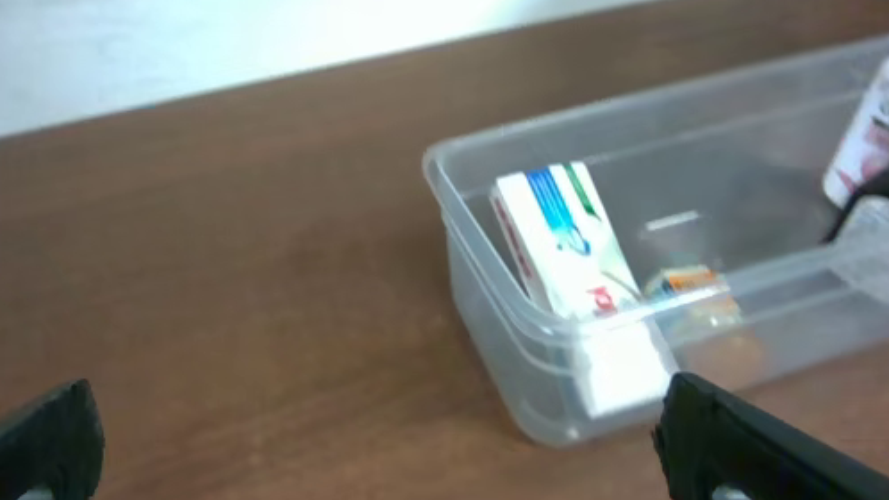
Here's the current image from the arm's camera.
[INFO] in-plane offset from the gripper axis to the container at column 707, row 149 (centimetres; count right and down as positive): 19.5, 5.2
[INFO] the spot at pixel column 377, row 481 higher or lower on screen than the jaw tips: lower
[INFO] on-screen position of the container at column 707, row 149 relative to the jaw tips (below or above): above
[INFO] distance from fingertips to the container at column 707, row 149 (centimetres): 32.8
